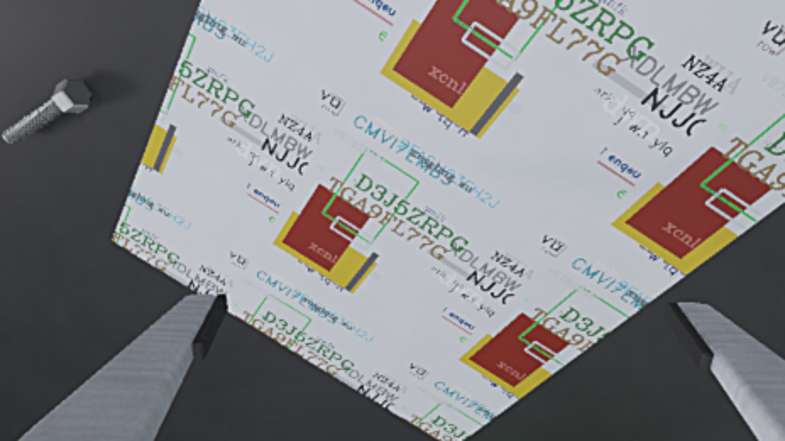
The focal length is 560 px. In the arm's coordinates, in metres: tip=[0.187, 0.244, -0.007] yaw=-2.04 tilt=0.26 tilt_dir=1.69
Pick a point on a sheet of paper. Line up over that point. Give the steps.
Sheet of paper: pixel (526, 48)
Spot straight below the gripper: (483, 132)
Gap right in the image ~ 0.011 m
Gap up in the image ~ 0.033 m
Image right, in the arm's axes = (cos(yaw), sin(yaw)) = (cos(-2.04), sin(-2.04)) = (-0.452, -0.892)
Image up, in the arm's axes = (-sin(yaw), cos(yaw)) = (0.892, -0.452)
Move = gap right * image right + gap up * image up = 0.011 * (-0.452, -0.892) + 0.033 * (0.892, -0.452) = (0.024, -0.025) m
New position = tip + move = (0.187, 0.244) + (0.024, -0.025) = (0.211, 0.219) m
Length of the move = sqrt(0.024**2 + (-0.025)**2) = 0.035 m
Lined up before moving (within 0.02 m)? 0.035 >= 0.02, so no
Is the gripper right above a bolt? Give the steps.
Bolt: pixel (61, 102)
Spot straight below the gripper: (483, 132)
Gap right in the image ~ -0.174 m
Gap up in the image ~ -0.003 m
Image right, in the arm's axes = (cos(yaw), sin(yaw)) = (cos(-2.04), sin(-2.04)) = (-0.452, -0.892)
Image up, in the arm's axes = (-sin(yaw), cos(yaw)) = (0.892, -0.452)
Move = gap right * image right + gap up * image up = -0.174 * (-0.452, -0.892) + (-0.003) * (0.892, -0.452) = (0.076, 0.157) m
New position = tip + move = (0.187, 0.244) + (0.076, 0.157) = (0.263, 0.401) m
Length of the move = sqrt(0.076**2 + 0.157**2) = 0.174 m
Lined up (within 0.02 m)? 0.174 >= 0.02, so no
